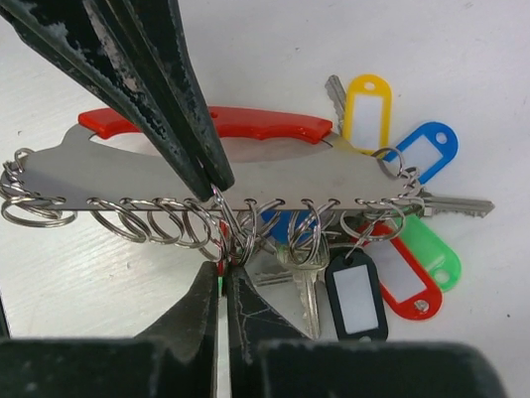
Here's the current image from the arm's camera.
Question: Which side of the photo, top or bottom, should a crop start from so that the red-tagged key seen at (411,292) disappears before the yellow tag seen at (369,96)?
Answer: bottom

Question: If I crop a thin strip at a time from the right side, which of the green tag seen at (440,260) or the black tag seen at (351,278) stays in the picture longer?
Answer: the black tag

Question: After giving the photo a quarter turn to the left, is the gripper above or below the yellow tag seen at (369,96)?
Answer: below

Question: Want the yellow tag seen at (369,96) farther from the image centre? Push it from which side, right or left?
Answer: left

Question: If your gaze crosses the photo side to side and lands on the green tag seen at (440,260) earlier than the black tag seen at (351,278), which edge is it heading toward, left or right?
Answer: left

